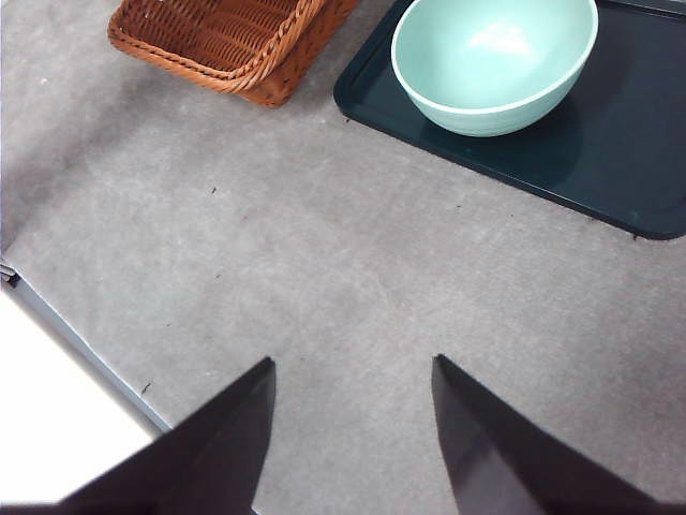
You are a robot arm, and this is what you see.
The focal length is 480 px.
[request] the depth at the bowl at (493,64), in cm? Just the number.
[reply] 34.7
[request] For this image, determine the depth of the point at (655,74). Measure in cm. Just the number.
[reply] 31.2
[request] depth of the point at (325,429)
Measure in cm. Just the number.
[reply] 29.0
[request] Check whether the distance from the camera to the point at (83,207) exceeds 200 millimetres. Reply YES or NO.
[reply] YES
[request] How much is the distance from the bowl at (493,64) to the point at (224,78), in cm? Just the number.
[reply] 19.3
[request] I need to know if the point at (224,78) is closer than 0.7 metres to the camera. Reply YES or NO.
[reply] YES
